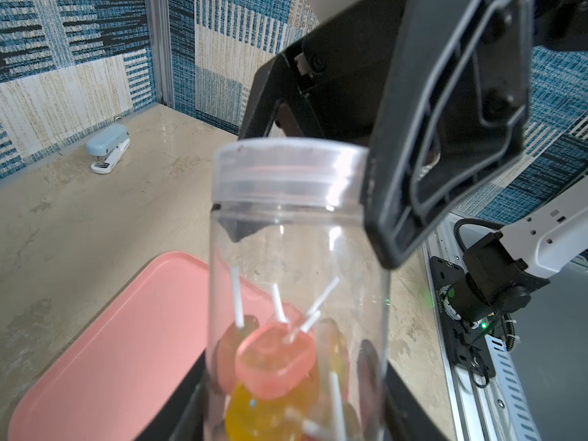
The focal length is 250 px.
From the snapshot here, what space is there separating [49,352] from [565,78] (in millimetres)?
875

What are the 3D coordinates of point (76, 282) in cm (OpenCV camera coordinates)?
(-27.3, 7.2, 31.3)

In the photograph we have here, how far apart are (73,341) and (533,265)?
1.821 ft

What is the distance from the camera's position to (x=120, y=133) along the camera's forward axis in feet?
1.465

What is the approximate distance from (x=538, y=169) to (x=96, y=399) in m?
0.858

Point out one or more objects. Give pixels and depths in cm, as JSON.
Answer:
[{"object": "pale blue stapler", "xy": [108, 151], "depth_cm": 42.5}]

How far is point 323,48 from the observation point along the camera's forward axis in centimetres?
11.0

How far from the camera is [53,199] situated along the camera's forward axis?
1.245 ft

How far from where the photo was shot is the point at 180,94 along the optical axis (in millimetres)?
676

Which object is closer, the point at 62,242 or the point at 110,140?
the point at 62,242

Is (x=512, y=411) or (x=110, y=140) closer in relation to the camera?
(x=512, y=411)

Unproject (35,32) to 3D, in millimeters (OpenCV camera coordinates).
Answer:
(-398, -272, 372)

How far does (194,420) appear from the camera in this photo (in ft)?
0.219

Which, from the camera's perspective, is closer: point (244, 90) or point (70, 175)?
point (70, 175)

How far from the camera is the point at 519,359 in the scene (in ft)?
1.317

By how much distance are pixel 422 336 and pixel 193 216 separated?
16.11 inches

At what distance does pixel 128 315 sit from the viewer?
30.0 cm

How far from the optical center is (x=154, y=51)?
59.4 centimetres
